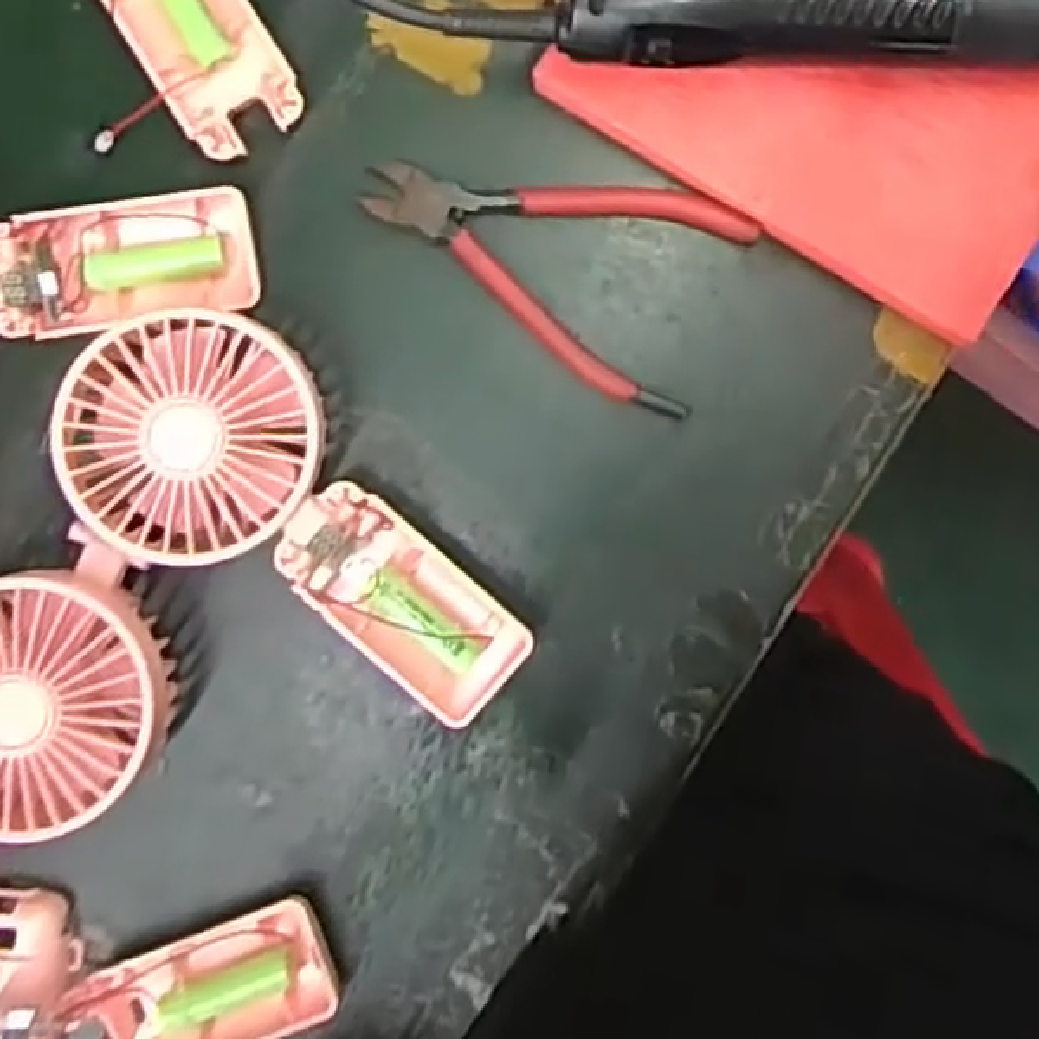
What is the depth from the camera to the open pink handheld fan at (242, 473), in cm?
41.6
